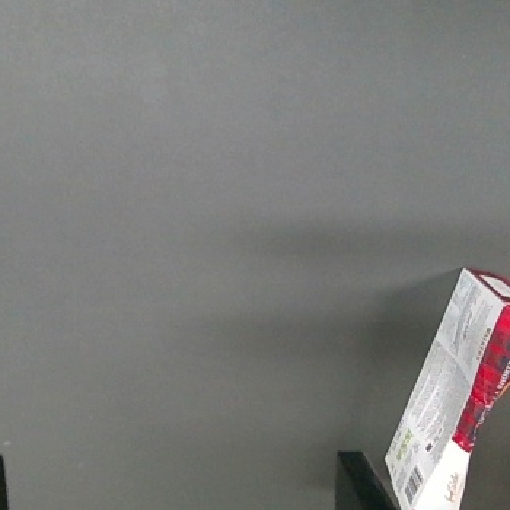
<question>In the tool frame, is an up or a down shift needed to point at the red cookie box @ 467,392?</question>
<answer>Down</answer>
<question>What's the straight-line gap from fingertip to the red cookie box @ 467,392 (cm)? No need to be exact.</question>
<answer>About 36 cm</answer>
